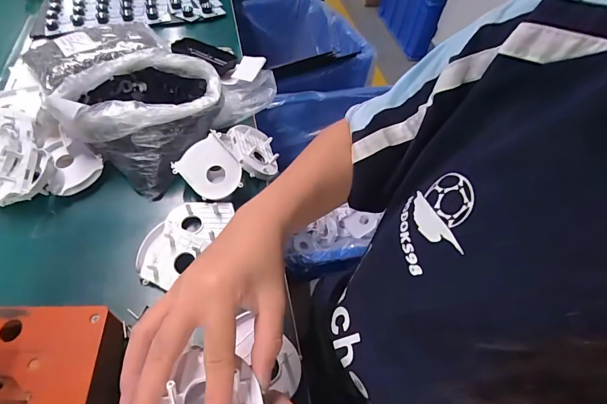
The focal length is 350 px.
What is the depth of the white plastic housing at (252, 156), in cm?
48.6
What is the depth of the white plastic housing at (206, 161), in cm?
45.1
